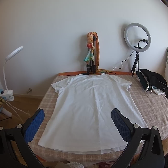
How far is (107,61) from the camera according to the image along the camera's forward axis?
2.084ft

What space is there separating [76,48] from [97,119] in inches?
20.56

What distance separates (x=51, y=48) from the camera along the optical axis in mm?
577

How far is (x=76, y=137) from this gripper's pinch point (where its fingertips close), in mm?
174

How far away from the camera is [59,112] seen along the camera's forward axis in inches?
12.05

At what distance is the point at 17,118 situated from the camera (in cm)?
44.4

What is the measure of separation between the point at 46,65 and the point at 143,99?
2.585ft

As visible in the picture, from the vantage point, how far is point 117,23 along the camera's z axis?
1.483ft

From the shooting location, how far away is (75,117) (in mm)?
295

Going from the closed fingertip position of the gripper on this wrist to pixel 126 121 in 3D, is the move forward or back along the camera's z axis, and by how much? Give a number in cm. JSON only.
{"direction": "back", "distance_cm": 5.7}

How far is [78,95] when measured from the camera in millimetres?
410

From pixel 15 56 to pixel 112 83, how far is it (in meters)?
0.961

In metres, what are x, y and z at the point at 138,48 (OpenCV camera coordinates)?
(0.449, -0.287, 0.491)

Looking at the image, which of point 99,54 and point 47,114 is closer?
point 47,114

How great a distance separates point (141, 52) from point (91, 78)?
1.826ft

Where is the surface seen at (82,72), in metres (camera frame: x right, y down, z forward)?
(-0.012, -0.088, 0.629)

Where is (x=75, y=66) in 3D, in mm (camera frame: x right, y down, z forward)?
(-75, -151, 666)

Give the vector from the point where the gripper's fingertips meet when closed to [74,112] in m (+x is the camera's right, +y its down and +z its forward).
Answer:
(-0.028, 0.082, 0.190)

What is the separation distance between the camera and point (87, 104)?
0.354 meters

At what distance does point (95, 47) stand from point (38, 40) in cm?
48.5

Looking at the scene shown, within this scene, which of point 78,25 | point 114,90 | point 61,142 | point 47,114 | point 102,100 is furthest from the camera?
point 78,25

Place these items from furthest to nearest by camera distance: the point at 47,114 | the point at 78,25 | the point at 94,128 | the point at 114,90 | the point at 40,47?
the point at 40,47
the point at 78,25
the point at 114,90
the point at 47,114
the point at 94,128

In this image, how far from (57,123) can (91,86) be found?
0.285m

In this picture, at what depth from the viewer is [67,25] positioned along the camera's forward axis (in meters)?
0.478

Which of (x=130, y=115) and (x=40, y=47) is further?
(x=40, y=47)

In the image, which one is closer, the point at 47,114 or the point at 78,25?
the point at 47,114

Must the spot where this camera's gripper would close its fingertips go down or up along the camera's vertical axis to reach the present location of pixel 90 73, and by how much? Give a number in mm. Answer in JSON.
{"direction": "up", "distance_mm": 121}
